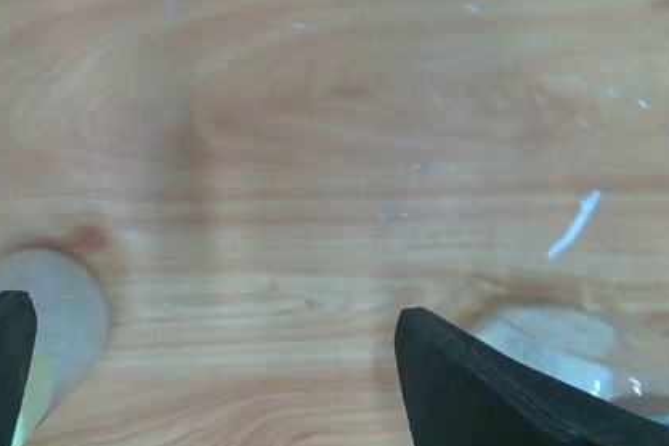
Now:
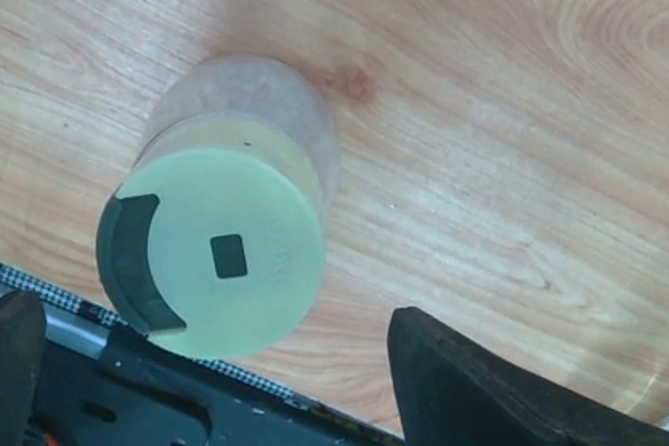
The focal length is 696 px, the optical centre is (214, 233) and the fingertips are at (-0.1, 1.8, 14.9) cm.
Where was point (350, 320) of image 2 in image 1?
[190, 399]
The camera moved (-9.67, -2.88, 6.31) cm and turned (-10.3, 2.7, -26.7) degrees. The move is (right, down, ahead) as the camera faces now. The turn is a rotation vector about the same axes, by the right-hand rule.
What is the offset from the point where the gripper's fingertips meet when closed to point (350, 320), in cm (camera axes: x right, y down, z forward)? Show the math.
Same point in image 1: (190, 399)
Lens distortion: small
Without the rotation = (190, 399) rotated by (10.3, -2.7, 26.7) degrees = (117, 241)
Shift in x = 117 - 350 = -233 px
Pixels from centre = 117 - 214 = -97 px
Depth = (focal length * move right - pixels from centre * move ahead) / shift = (696 * (-9.67) - (-97) * 6.31) / (-233) = (-6730.32 - (-612.07)) / (-233) = -6118.25 / (-233) = 26.3 cm
Right of the camera = (x - centre x) * depth / focal length = (350 - 214) * 26.3 / 696 = 5.1 cm
Down from the camera = (y - centre y) * depth / focal length = (320 - 233) * 26.3 / 696 = 3.3 cm
From the fingertips = (right, down, depth) - fingertips = (5.1, 3.3, 26.3) - (-0.1, 1.8, 14.9) = (5.2, 1.5, 11.4) cm
Would the fingertips close on that exact spot? no
